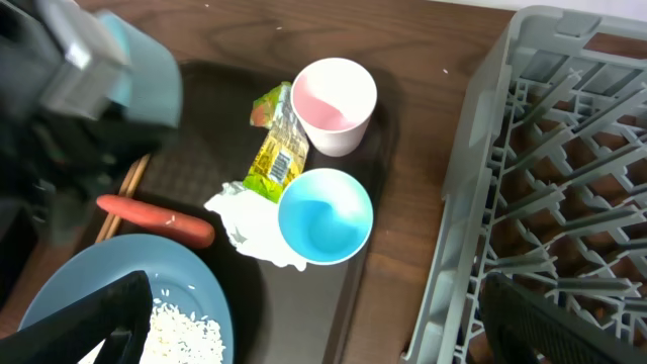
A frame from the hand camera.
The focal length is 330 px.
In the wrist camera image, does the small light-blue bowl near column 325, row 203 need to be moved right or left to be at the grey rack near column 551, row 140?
right
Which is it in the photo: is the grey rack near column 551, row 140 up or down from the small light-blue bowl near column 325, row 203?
up
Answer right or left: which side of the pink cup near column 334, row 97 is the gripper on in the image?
left
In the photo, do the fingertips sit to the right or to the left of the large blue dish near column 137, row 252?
right
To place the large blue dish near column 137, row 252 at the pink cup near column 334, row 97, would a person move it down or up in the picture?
up
